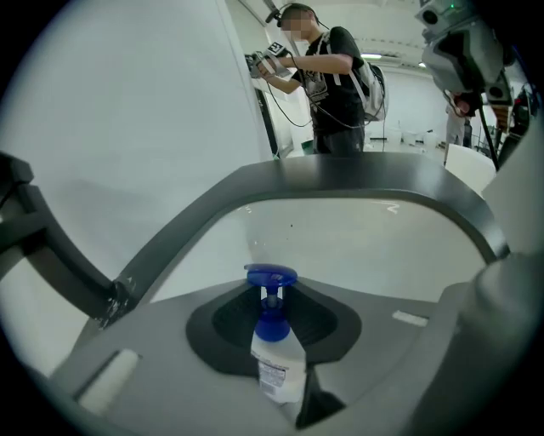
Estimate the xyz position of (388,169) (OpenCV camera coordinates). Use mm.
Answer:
(191, -78, 162)

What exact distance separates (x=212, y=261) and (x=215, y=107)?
36.4cm

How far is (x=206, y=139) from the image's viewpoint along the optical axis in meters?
0.250

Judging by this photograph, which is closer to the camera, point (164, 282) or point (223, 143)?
point (164, 282)

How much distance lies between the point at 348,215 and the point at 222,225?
0.525 ft

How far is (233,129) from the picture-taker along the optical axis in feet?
1.076

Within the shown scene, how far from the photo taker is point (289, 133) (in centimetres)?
173.4

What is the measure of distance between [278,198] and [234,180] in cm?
15.2

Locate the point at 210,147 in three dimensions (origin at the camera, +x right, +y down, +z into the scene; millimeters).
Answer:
(-145, -161, 264)

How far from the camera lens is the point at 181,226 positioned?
0.548ft

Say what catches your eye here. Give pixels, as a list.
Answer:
- small white pump bottle [276, 362]

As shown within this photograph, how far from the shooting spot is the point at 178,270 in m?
0.108

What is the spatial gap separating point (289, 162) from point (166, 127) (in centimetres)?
26.8

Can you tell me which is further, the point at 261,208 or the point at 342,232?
the point at 261,208

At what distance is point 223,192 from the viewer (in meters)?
0.234

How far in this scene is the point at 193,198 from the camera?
0.233 metres

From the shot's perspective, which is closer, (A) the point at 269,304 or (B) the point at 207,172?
(A) the point at 269,304

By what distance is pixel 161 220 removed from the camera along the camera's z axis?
174 millimetres
